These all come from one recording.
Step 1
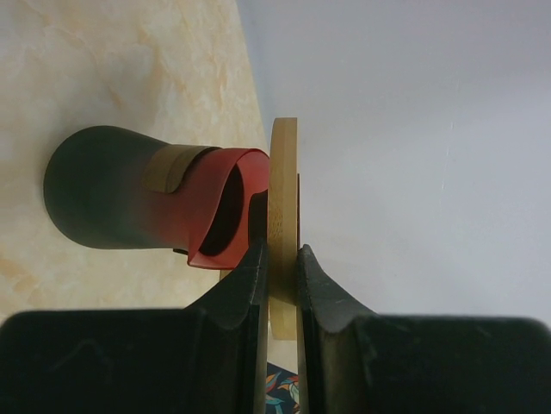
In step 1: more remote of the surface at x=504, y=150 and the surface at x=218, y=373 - the surface at x=504, y=150
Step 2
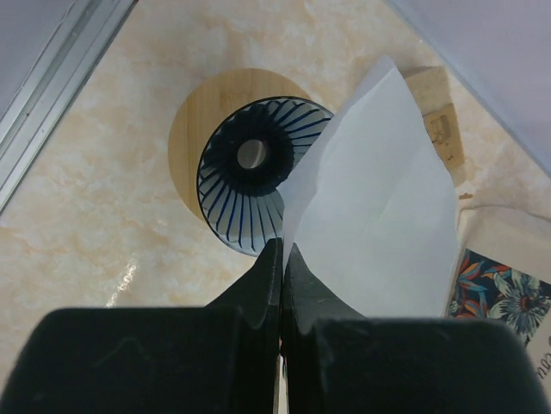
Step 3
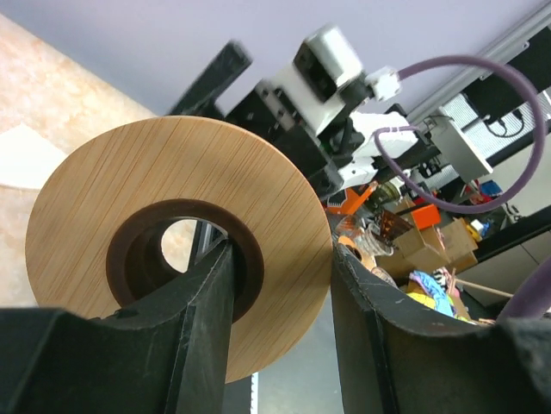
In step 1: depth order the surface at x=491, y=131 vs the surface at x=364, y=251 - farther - the surface at x=364, y=251
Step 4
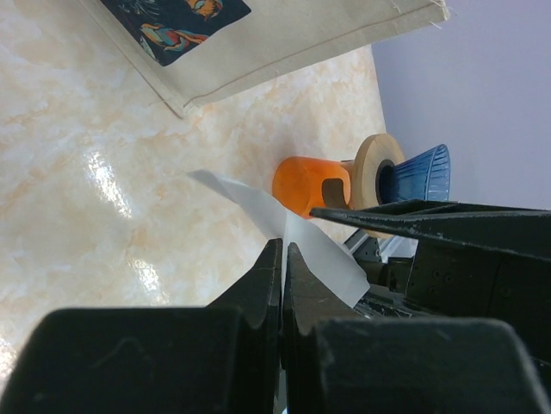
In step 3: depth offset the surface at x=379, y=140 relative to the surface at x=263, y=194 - 352 millimetres
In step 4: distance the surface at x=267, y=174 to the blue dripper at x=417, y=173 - 187 millimetres
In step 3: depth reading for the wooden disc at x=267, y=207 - 127 millimetres
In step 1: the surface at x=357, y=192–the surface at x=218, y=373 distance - 464 millimetres
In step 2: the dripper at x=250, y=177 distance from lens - 248 millimetres
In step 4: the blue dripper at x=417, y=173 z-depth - 341 millimetres
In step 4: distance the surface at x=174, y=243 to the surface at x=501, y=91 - 625 millimetres
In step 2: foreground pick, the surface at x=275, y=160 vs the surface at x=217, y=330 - the surface at x=217, y=330
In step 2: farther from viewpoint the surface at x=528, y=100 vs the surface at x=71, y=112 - the surface at x=528, y=100
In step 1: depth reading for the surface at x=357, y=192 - 492 millimetres
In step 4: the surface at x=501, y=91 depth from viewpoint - 605 millimetres
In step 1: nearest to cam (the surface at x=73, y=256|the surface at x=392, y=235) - the surface at x=73, y=256
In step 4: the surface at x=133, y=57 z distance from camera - 305 millimetres
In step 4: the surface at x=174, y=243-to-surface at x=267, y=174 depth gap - 98 millimetres
